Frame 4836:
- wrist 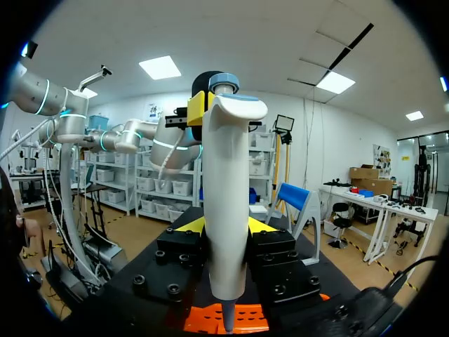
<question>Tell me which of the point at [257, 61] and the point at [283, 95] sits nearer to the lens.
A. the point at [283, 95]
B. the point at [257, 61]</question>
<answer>B</answer>
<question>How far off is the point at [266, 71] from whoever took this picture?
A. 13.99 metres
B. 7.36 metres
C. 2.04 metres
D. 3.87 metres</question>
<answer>C</answer>
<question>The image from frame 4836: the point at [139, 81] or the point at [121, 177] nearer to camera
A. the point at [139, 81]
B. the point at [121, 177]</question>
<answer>A</answer>
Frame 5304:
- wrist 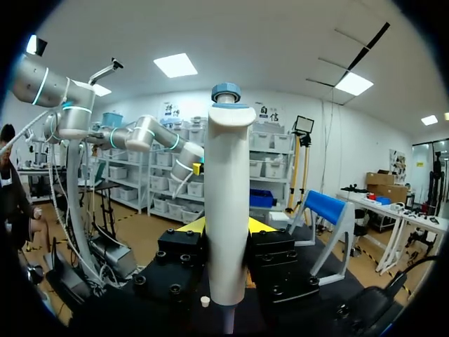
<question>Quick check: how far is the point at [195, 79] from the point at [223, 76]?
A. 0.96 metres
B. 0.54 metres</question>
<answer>B</answer>
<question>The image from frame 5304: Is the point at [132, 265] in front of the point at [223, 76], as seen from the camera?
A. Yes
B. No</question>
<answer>A</answer>
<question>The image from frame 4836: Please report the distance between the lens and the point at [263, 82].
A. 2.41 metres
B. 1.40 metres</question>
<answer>A</answer>
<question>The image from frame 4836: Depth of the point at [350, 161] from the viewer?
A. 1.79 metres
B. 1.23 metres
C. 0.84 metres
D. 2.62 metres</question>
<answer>D</answer>
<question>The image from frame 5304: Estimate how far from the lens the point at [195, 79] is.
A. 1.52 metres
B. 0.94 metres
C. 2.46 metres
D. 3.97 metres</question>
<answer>C</answer>
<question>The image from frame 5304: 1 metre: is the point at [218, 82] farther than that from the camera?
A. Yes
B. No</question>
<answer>A</answer>
